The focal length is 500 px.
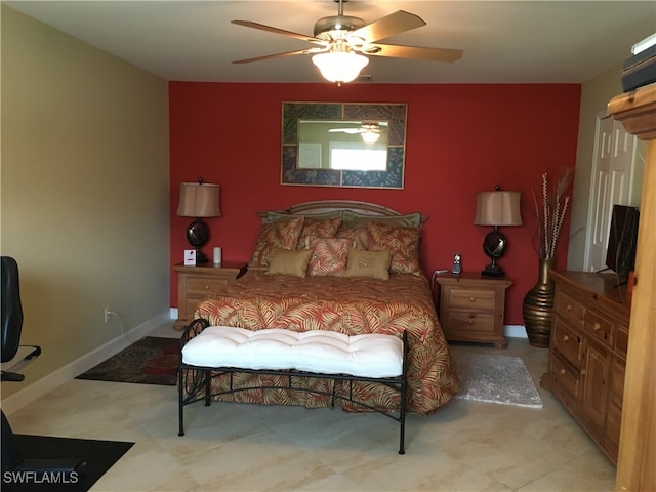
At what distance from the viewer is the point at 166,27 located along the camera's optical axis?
326cm

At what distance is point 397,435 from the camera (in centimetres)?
291

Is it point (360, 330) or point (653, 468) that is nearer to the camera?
point (653, 468)

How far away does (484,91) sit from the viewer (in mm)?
4781

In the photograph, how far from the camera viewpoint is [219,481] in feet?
7.89

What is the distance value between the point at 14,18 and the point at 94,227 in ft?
4.91

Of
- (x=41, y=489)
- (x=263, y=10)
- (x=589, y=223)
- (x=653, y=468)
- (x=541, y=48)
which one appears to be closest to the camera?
(x=653, y=468)

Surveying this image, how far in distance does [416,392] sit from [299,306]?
0.89m

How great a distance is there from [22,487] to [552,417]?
2944 mm

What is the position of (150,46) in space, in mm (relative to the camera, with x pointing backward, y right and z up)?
(-3756, -1328, 1489)

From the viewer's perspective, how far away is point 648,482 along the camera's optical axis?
751 mm

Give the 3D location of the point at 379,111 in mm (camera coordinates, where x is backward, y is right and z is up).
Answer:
(-4883, 503, 1309)

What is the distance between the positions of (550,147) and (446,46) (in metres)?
1.83

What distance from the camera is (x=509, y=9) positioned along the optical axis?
2.79 meters

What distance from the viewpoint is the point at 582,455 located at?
2711mm

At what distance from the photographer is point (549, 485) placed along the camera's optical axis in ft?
7.99

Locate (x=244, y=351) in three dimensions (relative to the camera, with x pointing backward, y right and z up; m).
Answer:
(-2.73, -0.45, -0.57)

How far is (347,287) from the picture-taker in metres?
3.73

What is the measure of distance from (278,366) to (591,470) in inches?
66.8

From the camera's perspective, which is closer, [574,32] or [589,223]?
[574,32]

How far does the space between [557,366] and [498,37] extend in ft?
7.30

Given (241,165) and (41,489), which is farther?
(241,165)

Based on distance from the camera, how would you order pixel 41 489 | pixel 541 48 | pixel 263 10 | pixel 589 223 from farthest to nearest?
pixel 589 223
pixel 541 48
pixel 263 10
pixel 41 489
